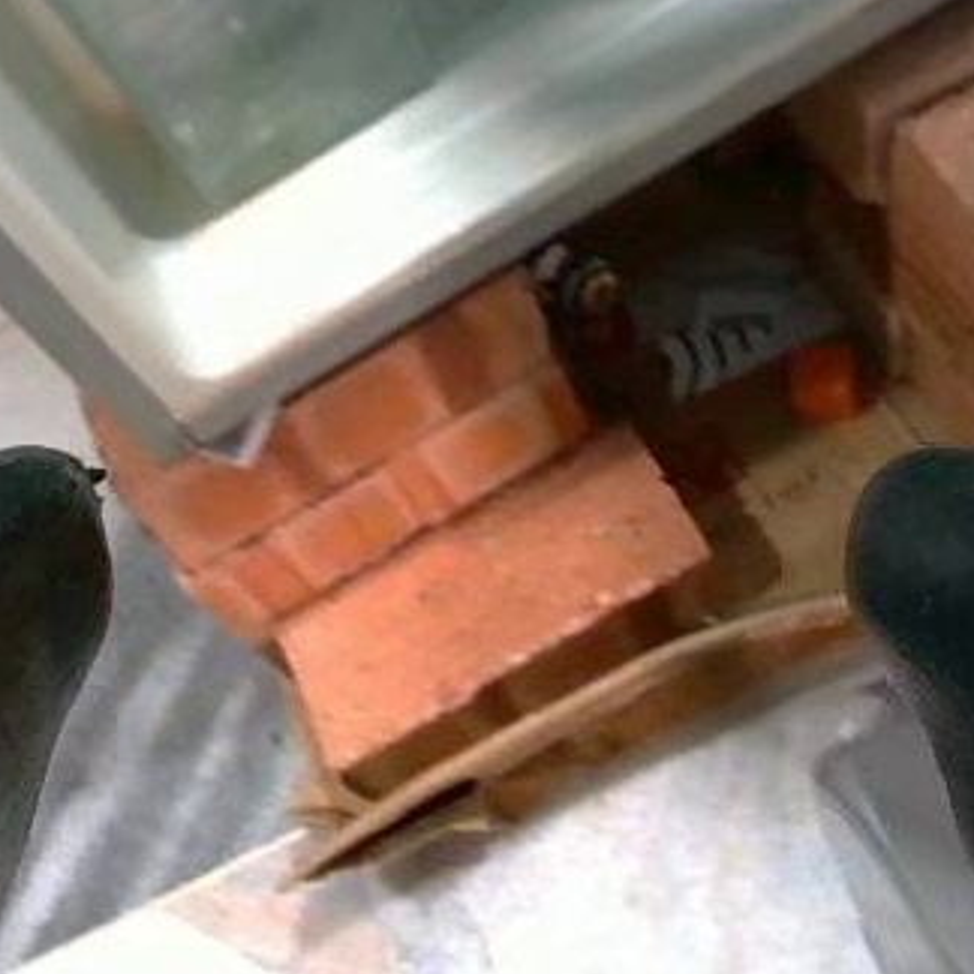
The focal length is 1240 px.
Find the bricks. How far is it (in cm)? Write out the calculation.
Position in the image: (482, 593)
Edges: (308, 731), (686, 508)
Size in pixels = sqrt((686 - 308)^2 + (731 - 508)^2) = 439 px
True size ≈ 19.9 cm
Depth = focal length * true size / size in pixels = 1240 * 19.9 / 439 = 56.2 cm
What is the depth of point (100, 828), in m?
0.656
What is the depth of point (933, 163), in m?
0.461
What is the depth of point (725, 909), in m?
0.516
